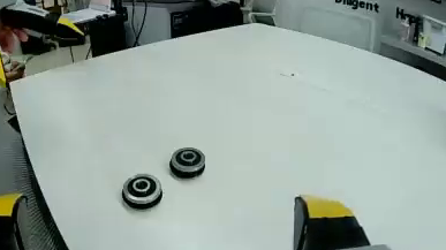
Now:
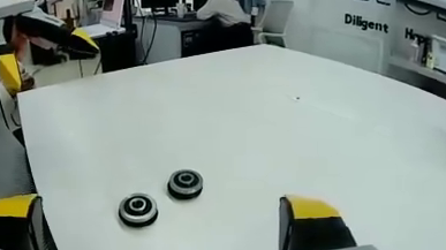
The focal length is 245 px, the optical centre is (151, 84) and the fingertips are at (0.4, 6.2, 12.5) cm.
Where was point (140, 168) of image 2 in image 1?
[140, 148]
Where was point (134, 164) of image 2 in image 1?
[133, 144]
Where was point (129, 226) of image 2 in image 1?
[134, 208]
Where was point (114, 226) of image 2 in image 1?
[119, 208]
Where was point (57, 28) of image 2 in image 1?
[42, 18]
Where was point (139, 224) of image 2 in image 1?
[144, 205]
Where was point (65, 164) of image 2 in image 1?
[63, 148]
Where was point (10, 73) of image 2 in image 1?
out of view
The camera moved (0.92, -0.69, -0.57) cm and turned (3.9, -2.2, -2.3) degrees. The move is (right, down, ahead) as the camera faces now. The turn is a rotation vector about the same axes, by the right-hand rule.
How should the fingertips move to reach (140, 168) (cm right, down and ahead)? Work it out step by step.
Same point in image 1: (140, 148)
Lens distortion: small
Without the rotation = (140, 148) rotated by (-3.9, 2.2, 2.3) degrees = (146, 166)
Shift in x = 146 - 140 = 6 px, too small to triangulate
Depth ≈ 33.8 cm
Right of the camera ≈ -1.7 cm
Down from the camera ≈ 12.1 cm
From the fingertips = (right, down, depth) - fingertips = (-1.7, 12.1, 33.8) - (0.4, 6.2, 12.5) = (-2.1, 5.9, 21.3) cm
Would the fingertips close on that exact spot? no
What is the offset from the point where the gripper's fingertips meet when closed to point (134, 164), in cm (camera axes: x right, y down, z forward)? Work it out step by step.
Same point in image 1: (133, 144)
Lens distortion: small
Without the rotation = (133, 144) rotated by (-3.9, 2.2, 2.3) degrees = (139, 161)
Shift in x = 139 - 134 = 5 px, too small to triangulate
Depth ≈ 34.8 cm
Right of the camera ≈ -2.6 cm
Down from the camera ≈ 11.7 cm
From the fingertips = (right, down, depth) - fingertips = (-2.6, 11.7, 34.8) - (0.4, 6.2, 12.5) = (-3.0, 5.5, 22.3) cm
Would the fingertips close on that exact spot? no
